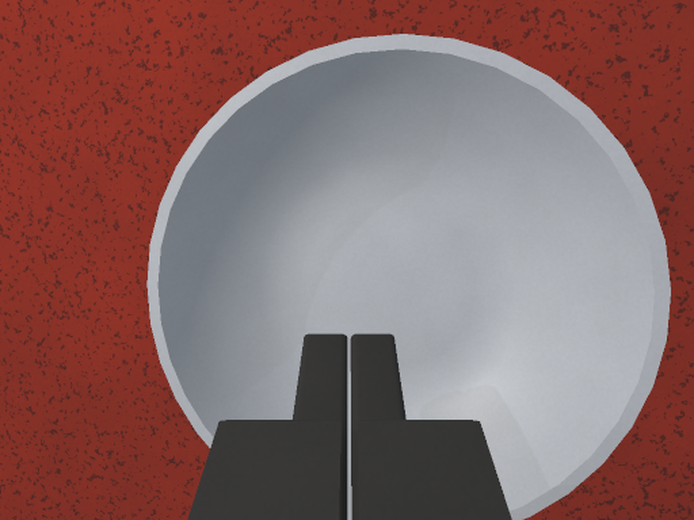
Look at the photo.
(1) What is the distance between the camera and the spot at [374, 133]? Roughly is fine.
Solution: 0.11 m
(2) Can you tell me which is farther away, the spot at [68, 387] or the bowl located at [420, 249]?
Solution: the spot at [68, 387]
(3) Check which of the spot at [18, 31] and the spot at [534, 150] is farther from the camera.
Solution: the spot at [18, 31]
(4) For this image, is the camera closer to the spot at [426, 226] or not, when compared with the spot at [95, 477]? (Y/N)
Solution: Y
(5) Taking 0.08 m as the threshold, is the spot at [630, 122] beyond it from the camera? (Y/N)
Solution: Y
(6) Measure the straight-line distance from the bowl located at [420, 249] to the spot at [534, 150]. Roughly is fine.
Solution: 0.04 m
